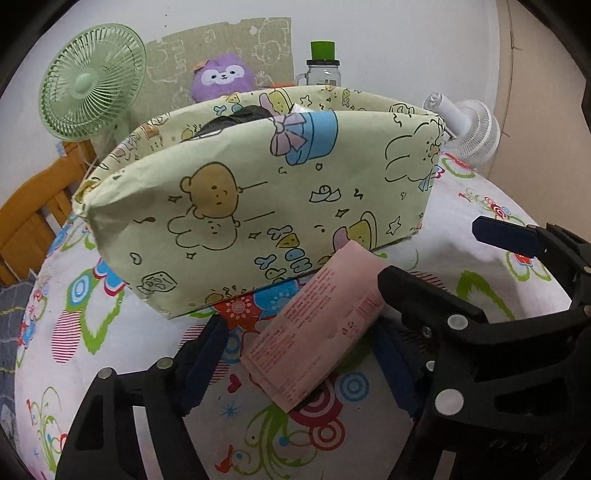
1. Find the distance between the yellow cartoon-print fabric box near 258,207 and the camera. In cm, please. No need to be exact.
9 centimeters
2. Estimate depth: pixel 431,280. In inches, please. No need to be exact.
5 inches
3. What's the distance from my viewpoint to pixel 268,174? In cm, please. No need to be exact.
8 centimeters
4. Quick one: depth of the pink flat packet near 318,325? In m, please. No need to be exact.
0.10 meters
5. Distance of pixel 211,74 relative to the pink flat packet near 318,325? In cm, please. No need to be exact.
51 centimeters
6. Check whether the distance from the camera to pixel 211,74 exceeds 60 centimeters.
no
